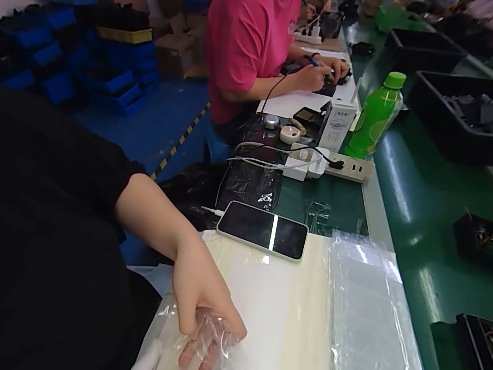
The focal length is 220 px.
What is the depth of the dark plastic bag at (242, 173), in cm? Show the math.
Edge pixels: (261, 115), (240, 201)
True size ~ 21.4 cm
Size in the image = sqrt((261 - 240)**2 + (201 - 115)**2) = 89 px
Distance = focal length * true size / size in the image = 220 * 21.4 / 89 = 52.9 cm
